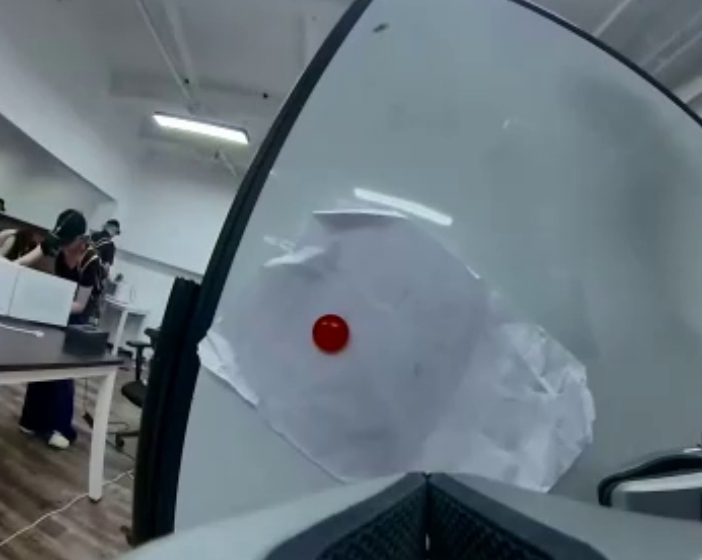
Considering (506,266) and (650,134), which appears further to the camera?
(650,134)

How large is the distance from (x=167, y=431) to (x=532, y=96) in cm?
54.4

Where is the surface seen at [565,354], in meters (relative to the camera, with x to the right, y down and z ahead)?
(0.162, 0.054, 0.191)

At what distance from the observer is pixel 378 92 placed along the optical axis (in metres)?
0.32

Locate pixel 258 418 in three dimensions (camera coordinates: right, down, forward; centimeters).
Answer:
(-8.4, 11.7, 25.1)

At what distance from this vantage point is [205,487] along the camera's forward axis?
23.9 cm

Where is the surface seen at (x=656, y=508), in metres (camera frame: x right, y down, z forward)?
(0.187, 0.142, 0.098)

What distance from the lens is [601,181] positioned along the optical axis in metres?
0.30

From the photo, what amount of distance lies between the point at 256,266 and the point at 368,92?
223 millimetres

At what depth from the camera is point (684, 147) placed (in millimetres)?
315

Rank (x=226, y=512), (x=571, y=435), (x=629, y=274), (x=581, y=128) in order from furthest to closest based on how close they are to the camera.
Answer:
(x=581, y=128), (x=629, y=274), (x=226, y=512), (x=571, y=435)

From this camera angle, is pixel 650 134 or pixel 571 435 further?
pixel 650 134

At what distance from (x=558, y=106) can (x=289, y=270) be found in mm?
389

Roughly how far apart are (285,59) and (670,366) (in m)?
3.45

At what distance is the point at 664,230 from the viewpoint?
11.07 inches

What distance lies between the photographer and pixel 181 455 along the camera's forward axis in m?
0.25

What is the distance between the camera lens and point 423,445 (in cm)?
23.4

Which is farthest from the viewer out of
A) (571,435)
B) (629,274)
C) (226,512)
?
(629,274)

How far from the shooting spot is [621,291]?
26.5 cm

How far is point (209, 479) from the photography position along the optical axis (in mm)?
241

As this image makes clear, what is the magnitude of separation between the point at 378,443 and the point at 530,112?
0.41m

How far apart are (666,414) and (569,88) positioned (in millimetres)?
465
